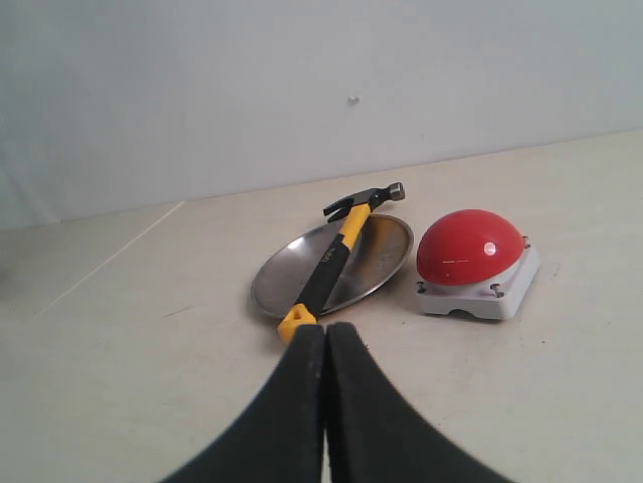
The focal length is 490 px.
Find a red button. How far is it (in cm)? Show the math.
Position in the image: (469, 246)
Edge pixels: (419, 247), (523, 247)
Size in pixels = 523 - 419 = 104 px
Real size ≈ 8.6 cm
Distance from the camera = focal length * real size / size in pixels = 490 * 8.6 / 104 = 40.5 cm
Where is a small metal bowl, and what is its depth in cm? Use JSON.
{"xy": [383, 249], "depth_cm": 58.1}
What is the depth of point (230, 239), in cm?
81.8
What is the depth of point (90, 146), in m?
1.162
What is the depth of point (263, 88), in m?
0.831
